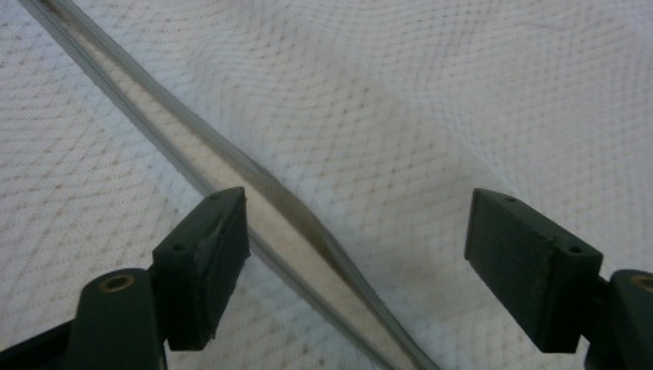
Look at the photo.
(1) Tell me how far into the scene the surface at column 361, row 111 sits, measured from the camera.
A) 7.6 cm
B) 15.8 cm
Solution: B
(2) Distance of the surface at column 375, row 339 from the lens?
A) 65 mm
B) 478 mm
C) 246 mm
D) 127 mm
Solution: D
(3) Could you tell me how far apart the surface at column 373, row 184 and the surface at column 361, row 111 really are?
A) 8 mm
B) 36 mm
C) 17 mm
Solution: B
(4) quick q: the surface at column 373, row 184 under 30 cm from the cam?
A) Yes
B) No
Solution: A
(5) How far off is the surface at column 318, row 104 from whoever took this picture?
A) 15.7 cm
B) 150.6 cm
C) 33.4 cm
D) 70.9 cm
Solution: A
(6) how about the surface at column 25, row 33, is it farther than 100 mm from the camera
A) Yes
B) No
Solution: A
